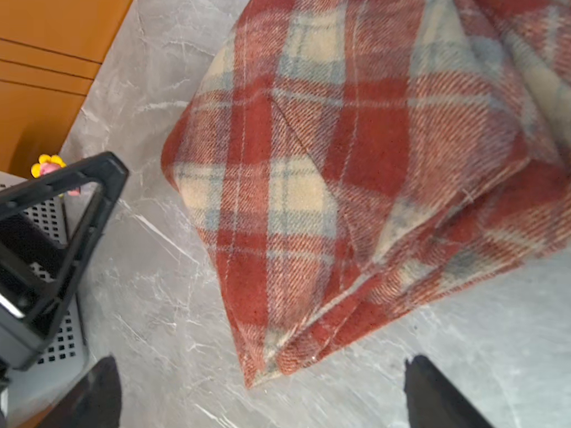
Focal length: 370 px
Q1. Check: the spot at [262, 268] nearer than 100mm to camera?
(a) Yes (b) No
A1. (b)

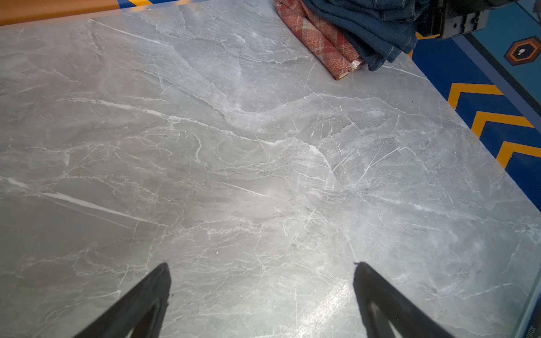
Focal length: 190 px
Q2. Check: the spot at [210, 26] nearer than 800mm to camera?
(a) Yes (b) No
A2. (a)

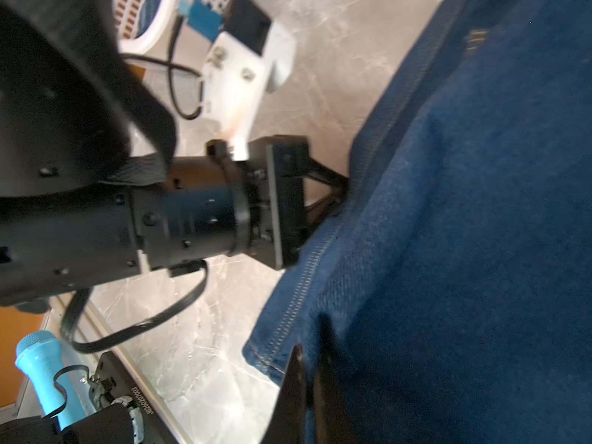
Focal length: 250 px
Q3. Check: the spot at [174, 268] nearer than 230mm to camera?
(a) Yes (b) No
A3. (a)

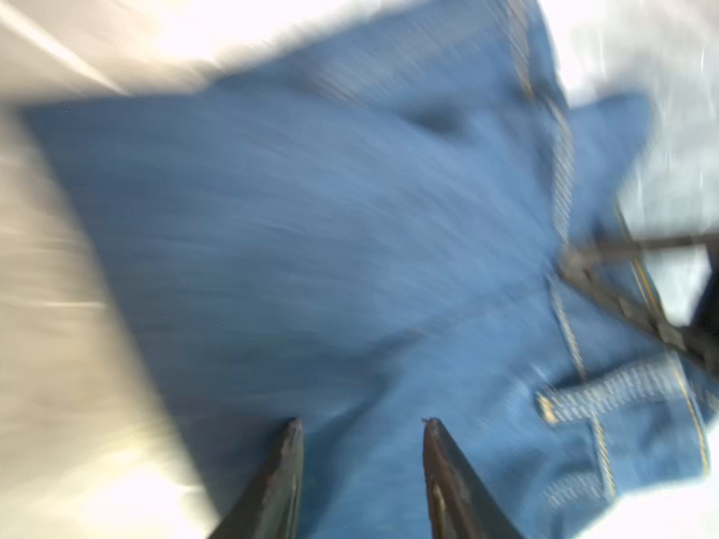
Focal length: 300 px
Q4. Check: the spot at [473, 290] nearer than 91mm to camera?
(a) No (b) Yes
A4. (a)

